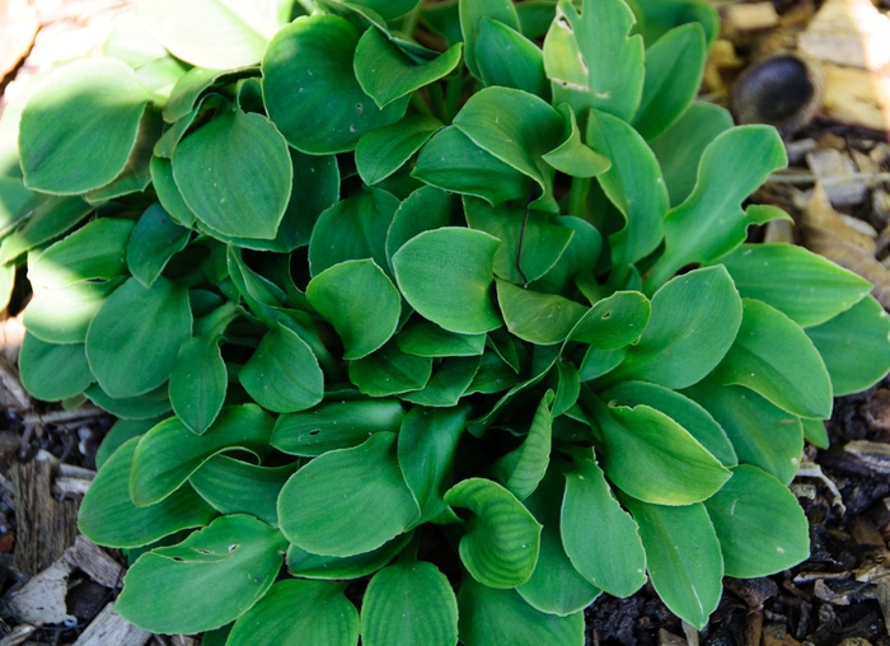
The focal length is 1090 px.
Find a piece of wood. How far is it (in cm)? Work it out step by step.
Location: (41, 516)
Edge pixels: (34, 459), (45, 569)
Apparent span = sqrt((45 - 34)^2 + (569 - 459)^2) = 111 px
Real span ≈ 4.2 cm
Depth = focal length * real span / apparent span = 1090 * 4.2 / 111 = 41.2 cm
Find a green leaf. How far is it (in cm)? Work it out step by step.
Location: (202, 577)
Edge pixels: (121, 614), (284, 541)
Apparent span = sqrt((284 - 121)^2 + (614 - 541)^2) = 179 px
Real span ≈ 5.8 cm
Depth = focal length * real span / apparent span = 1090 * 5.8 / 179 = 35.3 cm
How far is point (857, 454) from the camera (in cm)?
41.3
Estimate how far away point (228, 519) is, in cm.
36.3
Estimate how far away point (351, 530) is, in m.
0.345
